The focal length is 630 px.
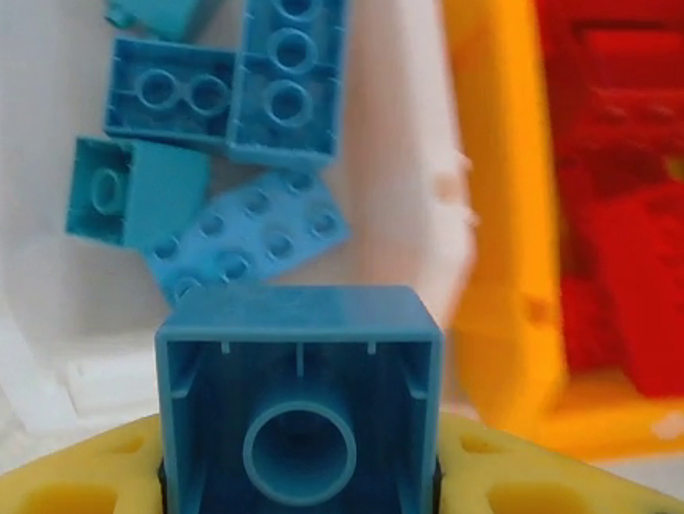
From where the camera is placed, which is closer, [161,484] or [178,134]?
[161,484]

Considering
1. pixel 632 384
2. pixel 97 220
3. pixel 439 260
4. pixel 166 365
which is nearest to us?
pixel 166 365

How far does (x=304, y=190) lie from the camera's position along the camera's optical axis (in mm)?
201

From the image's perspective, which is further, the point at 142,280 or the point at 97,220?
the point at 142,280

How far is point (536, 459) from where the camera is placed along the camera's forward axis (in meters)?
0.078

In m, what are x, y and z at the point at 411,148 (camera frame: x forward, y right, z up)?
(0.161, 0.018, 0.028)

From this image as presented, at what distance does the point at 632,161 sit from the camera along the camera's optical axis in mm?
219

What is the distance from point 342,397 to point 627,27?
0.203 m

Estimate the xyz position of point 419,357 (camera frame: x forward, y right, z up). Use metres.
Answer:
(0.076, 0.009, -0.012)

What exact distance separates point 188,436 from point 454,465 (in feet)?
0.105

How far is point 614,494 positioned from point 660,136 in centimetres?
16.5

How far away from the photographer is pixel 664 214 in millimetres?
203

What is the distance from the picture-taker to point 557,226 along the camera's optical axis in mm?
226

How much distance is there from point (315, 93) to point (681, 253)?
0.125m

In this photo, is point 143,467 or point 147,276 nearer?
point 143,467

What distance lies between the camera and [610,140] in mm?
205

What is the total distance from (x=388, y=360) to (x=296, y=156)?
0.340 feet

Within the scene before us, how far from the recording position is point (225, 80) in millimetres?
198

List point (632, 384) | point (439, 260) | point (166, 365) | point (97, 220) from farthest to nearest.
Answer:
point (632, 384), point (97, 220), point (439, 260), point (166, 365)

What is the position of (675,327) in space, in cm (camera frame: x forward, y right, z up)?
(19.9, 10.2, -2.1)

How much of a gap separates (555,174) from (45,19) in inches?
7.29

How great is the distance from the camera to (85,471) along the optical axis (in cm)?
7.1

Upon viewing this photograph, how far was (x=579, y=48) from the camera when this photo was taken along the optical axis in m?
0.211
